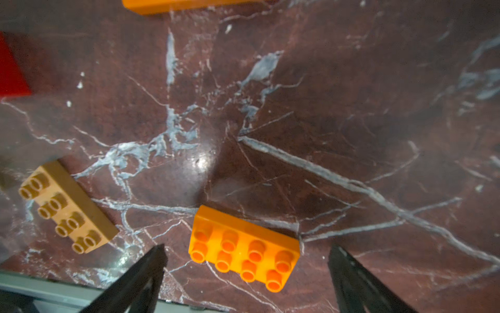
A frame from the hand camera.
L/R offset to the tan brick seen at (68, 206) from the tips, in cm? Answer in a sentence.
Measured sideways from the fingers, the position of the tan brick seen at (68, 206) is 12.4 cm to the left.
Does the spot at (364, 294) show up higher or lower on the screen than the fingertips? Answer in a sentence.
The spot at (364, 294) is lower in the photo.
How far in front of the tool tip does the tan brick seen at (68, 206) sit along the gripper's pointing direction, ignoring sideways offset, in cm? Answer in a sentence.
Only counting the approach direction, the tan brick seen at (68, 206) is forward of the fingertip plane by 3.0 cm.
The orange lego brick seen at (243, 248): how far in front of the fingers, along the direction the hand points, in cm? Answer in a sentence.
Only counting the approach direction, the orange lego brick seen at (243, 248) is forward of the fingertip plane by 0.8 cm.
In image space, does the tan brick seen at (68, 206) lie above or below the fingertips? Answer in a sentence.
In the frame, the tan brick seen at (68, 206) is above the fingertips.
